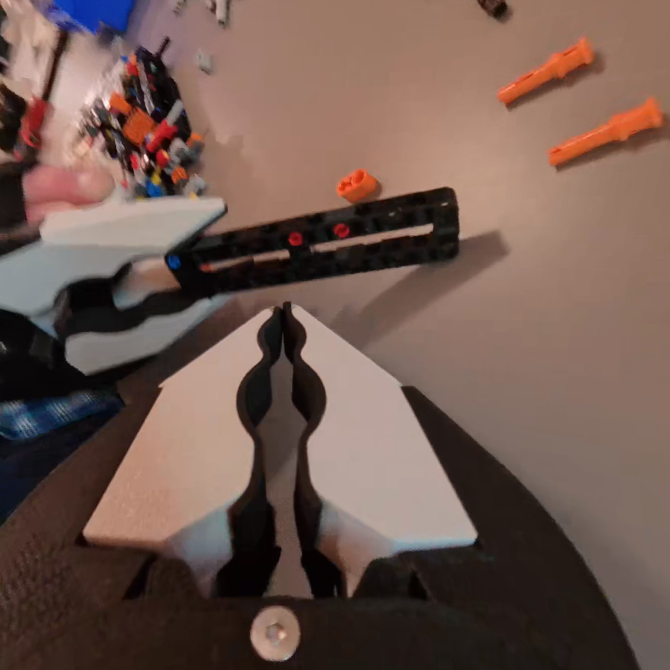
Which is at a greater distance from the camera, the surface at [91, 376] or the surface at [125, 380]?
the surface at [125, 380]
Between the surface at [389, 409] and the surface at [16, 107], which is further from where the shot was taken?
the surface at [16, 107]
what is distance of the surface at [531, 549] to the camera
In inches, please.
2.6 inches
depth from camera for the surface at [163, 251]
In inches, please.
5.8 inches
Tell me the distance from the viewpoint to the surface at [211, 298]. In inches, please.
6.6 inches
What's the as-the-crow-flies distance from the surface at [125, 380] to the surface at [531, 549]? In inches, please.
11.6 inches
